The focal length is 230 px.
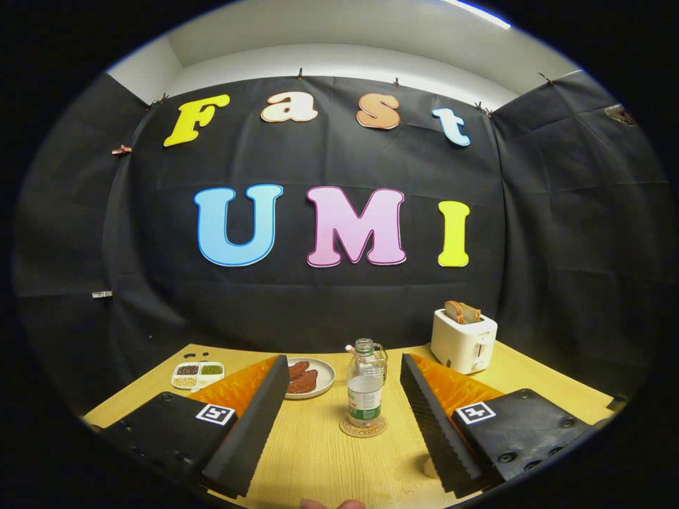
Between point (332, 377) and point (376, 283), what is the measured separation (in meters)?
0.394

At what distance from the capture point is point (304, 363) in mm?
579

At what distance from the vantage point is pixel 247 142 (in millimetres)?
710

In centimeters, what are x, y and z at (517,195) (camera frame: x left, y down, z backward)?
(-84.7, -34.1, -84.0)

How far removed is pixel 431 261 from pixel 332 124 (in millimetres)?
716

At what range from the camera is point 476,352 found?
45.1cm

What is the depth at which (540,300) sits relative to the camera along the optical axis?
2.325 feet

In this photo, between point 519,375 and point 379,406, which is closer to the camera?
point 379,406

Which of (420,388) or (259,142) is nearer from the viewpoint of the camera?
(420,388)

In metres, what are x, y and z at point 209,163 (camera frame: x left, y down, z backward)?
(0.478, -0.382, -0.687)

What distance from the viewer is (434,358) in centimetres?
59.8

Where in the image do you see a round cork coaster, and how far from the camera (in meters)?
[363,427], 0.310 meters

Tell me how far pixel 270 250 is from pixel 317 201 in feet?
0.783

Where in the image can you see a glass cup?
(380, 357)

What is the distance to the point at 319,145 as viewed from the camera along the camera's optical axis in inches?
29.66

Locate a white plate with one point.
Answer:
(326, 379)

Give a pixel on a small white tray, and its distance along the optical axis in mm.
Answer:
(197, 375), 440 mm

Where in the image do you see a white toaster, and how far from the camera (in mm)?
(464, 339), 465 mm

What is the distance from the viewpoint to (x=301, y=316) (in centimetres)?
74.0

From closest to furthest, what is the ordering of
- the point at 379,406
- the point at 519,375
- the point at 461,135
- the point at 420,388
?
the point at 420,388 → the point at 379,406 → the point at 519,375 → the point at 461,135

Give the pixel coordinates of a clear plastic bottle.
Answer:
(363, 391)

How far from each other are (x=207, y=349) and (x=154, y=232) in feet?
1.719

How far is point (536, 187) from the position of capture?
0.734m
